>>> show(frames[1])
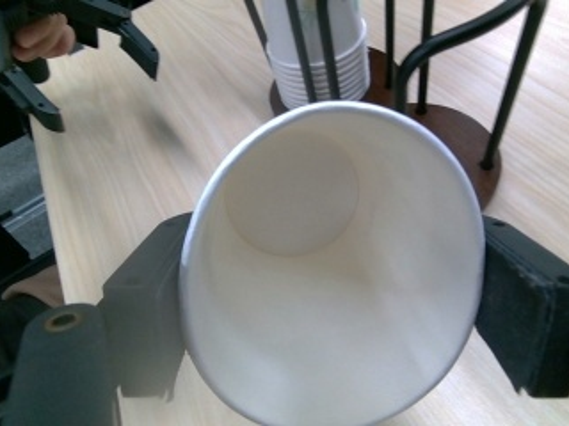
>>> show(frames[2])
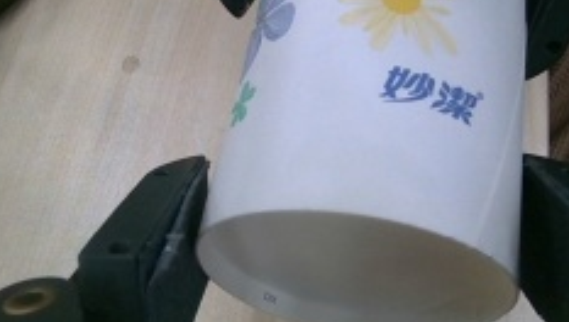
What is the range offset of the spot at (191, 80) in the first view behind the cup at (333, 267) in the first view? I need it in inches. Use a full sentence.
Measured from the camera, the spot at (191, 80) in the first view sits behind the cup at (333, 267) in the first view by 9.5 inches.
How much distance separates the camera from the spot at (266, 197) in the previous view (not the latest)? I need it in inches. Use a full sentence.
The camera is separated from the spot at (266, 197) in the previous view (not the latest) by 5.6 inches.
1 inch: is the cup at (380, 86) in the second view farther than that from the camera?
yes
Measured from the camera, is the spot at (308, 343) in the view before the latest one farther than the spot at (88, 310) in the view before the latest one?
yes
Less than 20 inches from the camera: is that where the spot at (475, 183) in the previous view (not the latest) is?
yes
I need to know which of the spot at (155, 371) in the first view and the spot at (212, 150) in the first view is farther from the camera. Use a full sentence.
Between the spot at (155, 371) in the first view and the spot at (212, 150) in the first view, the one lying at greater depth is the spot at (212, 150) in the first view.
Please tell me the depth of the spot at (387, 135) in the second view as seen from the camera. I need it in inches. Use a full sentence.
From the lens, the spot at (387, 135) in the second view is about 2.6 inches away.
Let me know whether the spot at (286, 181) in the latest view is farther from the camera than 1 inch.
yes
